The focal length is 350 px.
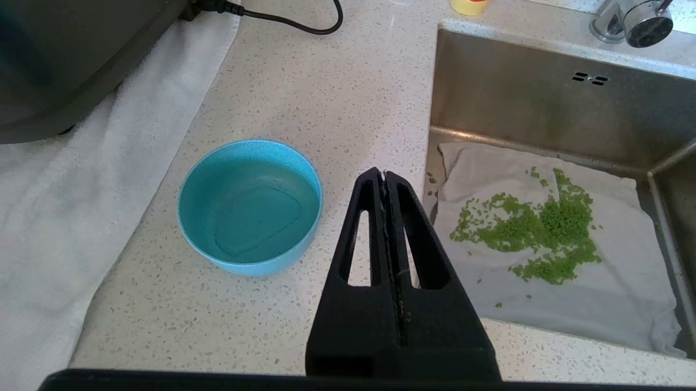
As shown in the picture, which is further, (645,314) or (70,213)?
(645,314)

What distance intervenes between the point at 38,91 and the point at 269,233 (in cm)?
19.9

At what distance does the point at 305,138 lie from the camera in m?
0.37

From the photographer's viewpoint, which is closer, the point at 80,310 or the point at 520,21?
the point at 80,310

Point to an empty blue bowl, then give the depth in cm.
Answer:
[249, 206], 31.4 cm

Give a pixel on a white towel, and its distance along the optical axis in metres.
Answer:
[82,190], 0.313 metres

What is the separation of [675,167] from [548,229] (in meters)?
0.29

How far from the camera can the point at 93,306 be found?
287 millimetres

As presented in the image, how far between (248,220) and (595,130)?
2.005 ft

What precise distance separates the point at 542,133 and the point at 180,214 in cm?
61.0

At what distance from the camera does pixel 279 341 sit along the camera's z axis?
283mm

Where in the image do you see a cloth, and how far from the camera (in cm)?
(508, 290), 51.5 cm

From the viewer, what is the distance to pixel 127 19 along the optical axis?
313 mm

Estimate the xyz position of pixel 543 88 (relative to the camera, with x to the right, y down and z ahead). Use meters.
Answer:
(0.307, -0.171, 0.552)

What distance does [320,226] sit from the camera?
32.3cm

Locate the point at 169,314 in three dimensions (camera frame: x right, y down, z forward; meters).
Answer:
(-0.149, 0.098, 0.290)

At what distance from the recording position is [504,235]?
556mm

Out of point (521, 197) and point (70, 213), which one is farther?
point (521, 197)

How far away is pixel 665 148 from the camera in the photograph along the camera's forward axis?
0.62 m

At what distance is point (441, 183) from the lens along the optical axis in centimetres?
59.9
